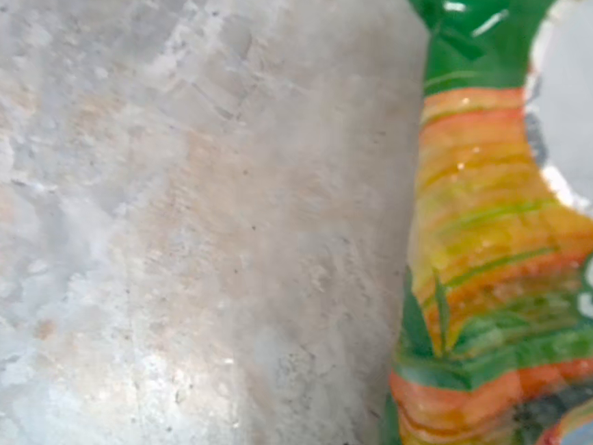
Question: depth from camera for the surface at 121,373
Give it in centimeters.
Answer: 11.4cm.

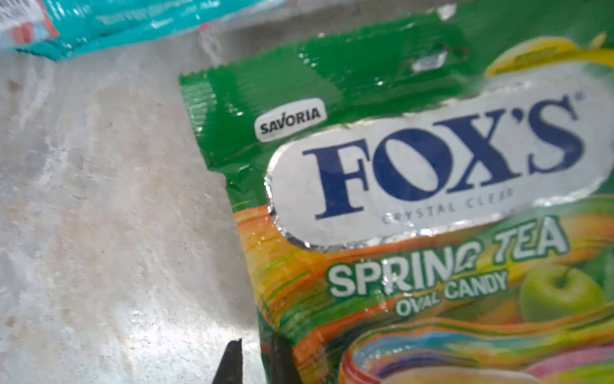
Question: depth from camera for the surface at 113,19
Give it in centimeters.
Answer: 7.9cm.

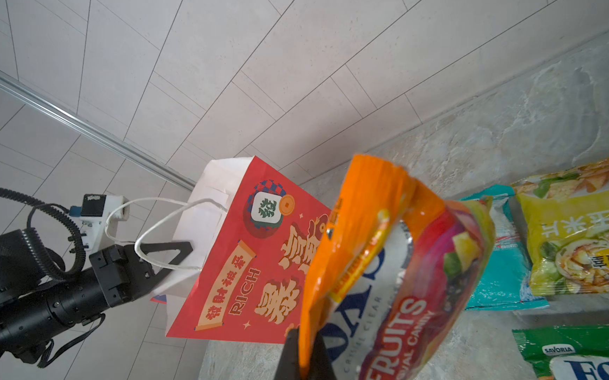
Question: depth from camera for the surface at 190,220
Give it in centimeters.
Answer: 39.3cm.

